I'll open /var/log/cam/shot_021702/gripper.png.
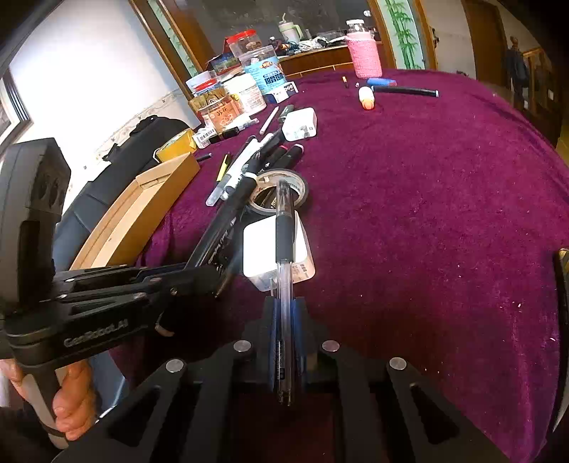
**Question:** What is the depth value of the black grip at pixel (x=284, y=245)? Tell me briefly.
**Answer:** 13.5cm or so.

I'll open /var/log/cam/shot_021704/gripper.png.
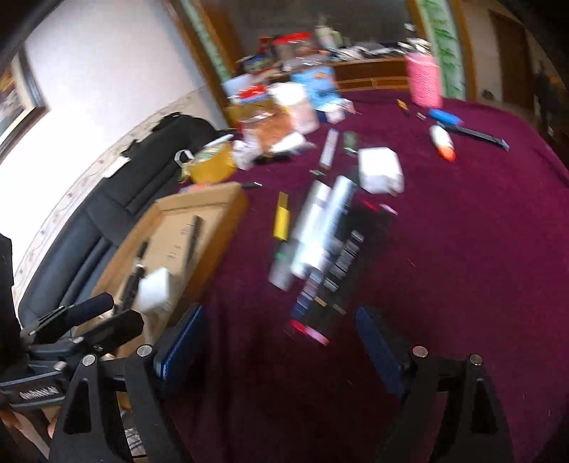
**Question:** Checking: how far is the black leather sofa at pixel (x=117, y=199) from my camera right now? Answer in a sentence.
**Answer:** The camera is 91.9cm from the black leather sofa at pixel (x=117, y=199).

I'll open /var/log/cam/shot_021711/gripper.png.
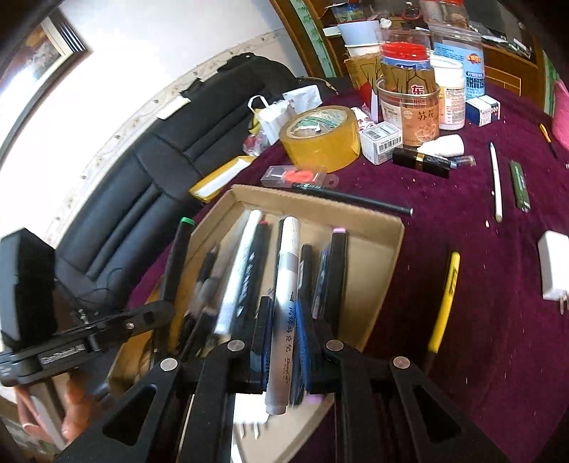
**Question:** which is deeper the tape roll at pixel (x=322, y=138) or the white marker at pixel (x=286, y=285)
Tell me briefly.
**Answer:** the tape roll

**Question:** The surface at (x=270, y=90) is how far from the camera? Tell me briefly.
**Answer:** Looks like 102.7cm.

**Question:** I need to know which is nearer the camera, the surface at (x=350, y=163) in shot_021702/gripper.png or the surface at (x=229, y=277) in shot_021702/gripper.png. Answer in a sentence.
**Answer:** The surface at (x=229, y=277) in shot_021702/gripper.png is closer.

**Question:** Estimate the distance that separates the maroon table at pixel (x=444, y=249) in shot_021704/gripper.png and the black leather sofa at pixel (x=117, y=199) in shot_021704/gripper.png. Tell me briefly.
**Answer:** Roughly 130.7cm.

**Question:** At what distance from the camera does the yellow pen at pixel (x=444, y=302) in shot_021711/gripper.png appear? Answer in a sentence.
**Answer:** It's about 12.9cm away.

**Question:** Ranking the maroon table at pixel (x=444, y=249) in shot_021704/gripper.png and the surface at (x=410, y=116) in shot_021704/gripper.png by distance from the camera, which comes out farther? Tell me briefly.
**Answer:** Looks like the surface at (x=410, y=116) in shot_021704/gripper.png.

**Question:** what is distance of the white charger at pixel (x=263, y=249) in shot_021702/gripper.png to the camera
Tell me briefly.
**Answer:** About 14.9cm from the camera.

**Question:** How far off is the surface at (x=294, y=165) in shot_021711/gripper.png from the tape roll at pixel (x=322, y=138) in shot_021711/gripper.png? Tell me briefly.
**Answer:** approx 6.0cm

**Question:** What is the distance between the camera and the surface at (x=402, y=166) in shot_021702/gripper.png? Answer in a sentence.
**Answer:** I'd estimate 18.4cm.

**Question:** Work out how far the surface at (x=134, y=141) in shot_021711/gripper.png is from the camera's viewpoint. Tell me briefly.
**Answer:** Roughly 84.4cm from the viewpoint.

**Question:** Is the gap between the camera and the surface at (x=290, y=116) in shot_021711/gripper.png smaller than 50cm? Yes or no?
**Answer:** No.

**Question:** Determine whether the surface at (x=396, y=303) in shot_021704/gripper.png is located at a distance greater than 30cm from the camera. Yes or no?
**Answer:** No.

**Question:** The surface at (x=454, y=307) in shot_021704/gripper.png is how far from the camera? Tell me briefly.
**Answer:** Roughly 12.7cm.

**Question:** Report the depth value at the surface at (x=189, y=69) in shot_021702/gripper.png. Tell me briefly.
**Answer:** Roughly 121.6cm.

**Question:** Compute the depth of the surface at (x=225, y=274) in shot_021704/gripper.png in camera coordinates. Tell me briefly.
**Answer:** Close to 23.5cm.

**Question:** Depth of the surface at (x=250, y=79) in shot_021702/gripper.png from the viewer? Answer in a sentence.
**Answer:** Its depth is about 40.9cm.

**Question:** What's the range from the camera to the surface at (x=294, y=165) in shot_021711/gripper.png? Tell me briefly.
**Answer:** About 27.8cm.

